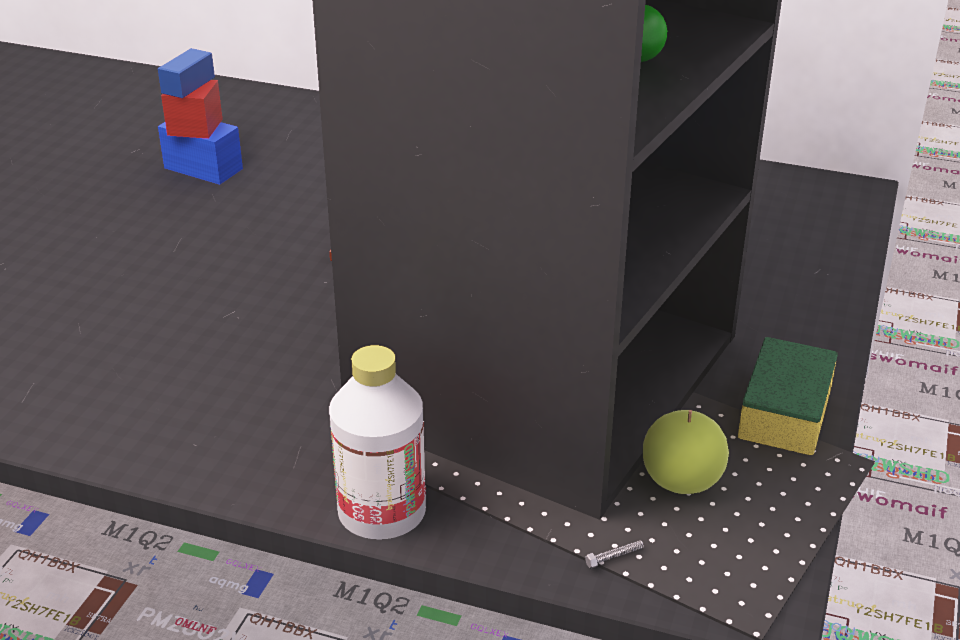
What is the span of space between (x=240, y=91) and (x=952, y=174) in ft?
6.377

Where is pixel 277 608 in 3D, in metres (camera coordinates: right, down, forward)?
(-0.294, 0.419, 1.896)

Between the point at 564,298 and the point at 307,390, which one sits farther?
the point at 307,390

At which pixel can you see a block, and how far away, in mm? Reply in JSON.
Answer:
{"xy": [203, 154], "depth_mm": 1381}

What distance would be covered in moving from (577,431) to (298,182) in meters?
0.576

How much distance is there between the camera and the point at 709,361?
1.116m

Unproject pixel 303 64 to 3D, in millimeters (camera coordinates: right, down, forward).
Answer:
(-212, -307, 1569)

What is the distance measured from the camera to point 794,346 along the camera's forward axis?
1.083 meters

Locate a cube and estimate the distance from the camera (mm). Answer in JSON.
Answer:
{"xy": [193, 112], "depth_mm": 1354}

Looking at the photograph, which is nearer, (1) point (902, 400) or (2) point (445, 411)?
(2) point (445, 411)

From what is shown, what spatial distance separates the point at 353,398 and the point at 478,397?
0.357 ft

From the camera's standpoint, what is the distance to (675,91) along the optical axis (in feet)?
2.909

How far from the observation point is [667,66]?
92.0cm

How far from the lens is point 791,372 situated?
105.4 cm

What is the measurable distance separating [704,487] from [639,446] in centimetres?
7.2

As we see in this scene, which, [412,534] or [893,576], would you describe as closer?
[412,534]

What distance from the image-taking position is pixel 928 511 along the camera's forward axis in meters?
2.064

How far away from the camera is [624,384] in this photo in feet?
3.574

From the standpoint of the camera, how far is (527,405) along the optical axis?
95.0 cm
